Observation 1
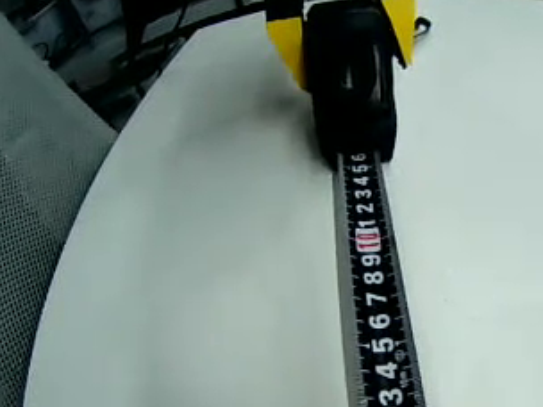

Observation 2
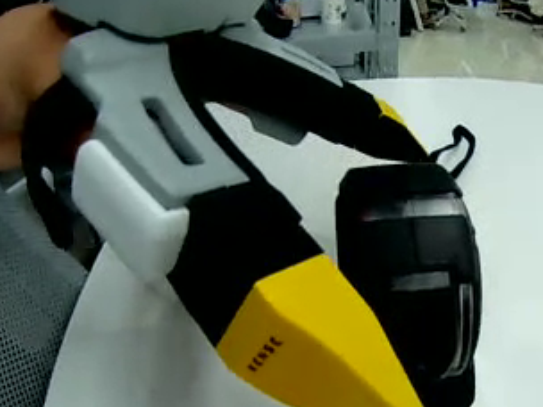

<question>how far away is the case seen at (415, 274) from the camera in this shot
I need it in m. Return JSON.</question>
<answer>{"result_m": 0.096}</answer>
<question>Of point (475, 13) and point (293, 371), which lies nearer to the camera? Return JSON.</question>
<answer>{"result": "point (293, 371)"}</answer>
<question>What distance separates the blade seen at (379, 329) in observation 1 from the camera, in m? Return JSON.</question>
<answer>{"result_m": 0.131}</answer>
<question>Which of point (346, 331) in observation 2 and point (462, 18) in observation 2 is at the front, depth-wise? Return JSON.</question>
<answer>{"result": "point (346, 331) in observation 2"}</answer>
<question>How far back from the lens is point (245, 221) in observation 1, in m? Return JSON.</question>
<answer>{"result_m": 0.206}</answer>
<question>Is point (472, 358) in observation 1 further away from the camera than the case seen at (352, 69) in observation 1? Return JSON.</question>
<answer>{"result": false}</answer>
